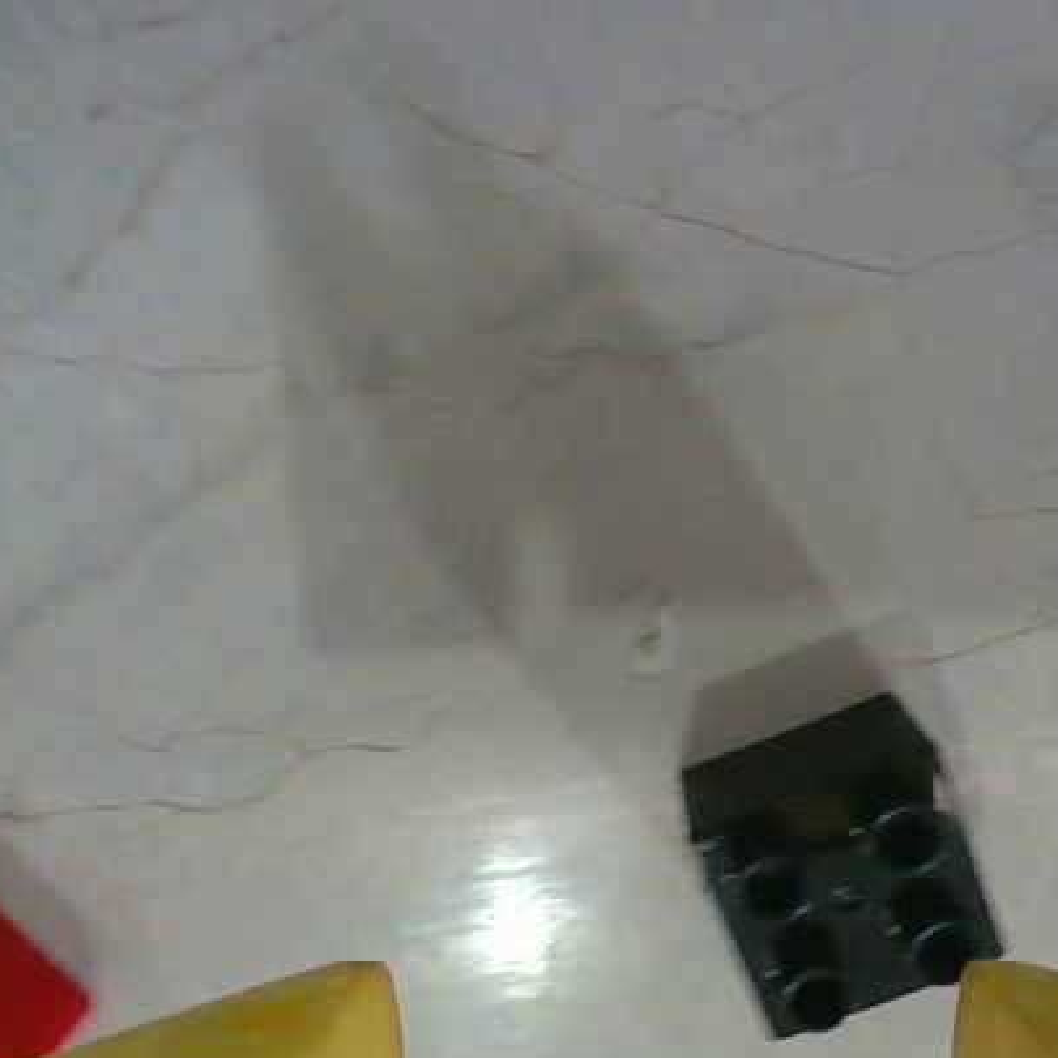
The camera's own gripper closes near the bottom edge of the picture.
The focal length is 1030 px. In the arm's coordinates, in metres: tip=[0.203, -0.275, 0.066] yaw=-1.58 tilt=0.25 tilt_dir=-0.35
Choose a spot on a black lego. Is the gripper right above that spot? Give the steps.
Black lego: at (842, 897)
Spot straight below the gripper: (641, 812)
Error right in the image ≈ 0.023 m
Error up in the image ≈ -0.003 m
Image right, in the arm's axes = (cos(yaw), sin(yaw)) = (cos(-1.58), sin(-1.58)) = (-0.009, -1.000)
Image up, in the arm's axes = (-sin(yaw), cos(yaw)) = (1.000, -0.009)
Move = error right × image right + error up × image up = 0.023 × (-0.009, -1.000) + (-0.003) × (1.000, -0.009) = (-0.003, -0.023) m
New position = tip + move = (0.203, -0.275) + (-0.003, -0.023) = (0.200, -0.298) m
Distance to move = √((-0.003)² + (-0.023)²) = 0.023 m
Lined up (within 0.02 m)? 0.023 ≥ 0.02, so no
